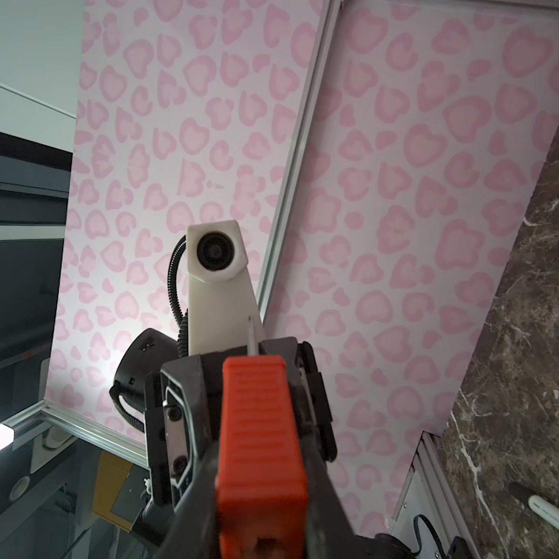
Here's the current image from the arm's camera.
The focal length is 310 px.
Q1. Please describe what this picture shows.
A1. A gripper with a red-orange block-like object at its front is seen before white panels with a pink heart pattern, with a pale arm-like part bearing a round lens behind it and a dark marbled surface to the right.

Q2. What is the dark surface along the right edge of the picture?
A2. A brown marble-patterned surface

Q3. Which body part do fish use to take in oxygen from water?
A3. Most fish use their gills to take in oxygen from water.

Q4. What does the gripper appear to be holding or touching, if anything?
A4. A red-orange, ridged, block-like object

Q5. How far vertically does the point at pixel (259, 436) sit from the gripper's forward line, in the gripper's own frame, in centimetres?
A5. 1.9 cm up in the tool frame.

